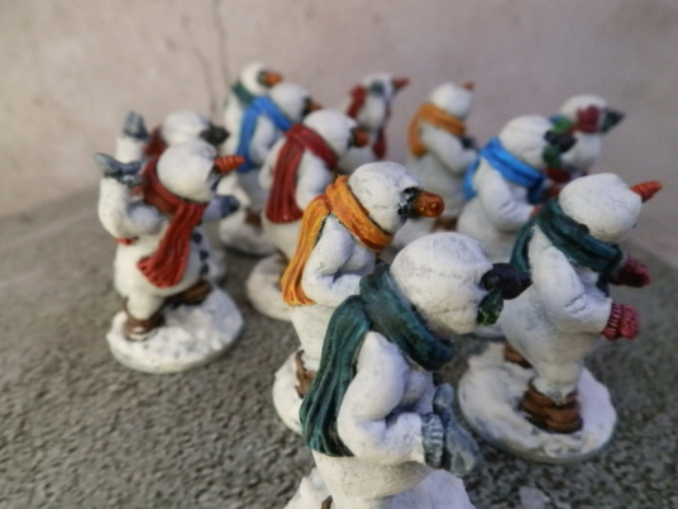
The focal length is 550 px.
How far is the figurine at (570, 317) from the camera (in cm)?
9.1
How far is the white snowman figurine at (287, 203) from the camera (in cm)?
12.7
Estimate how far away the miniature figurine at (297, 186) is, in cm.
12.7
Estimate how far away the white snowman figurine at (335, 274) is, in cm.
9.5
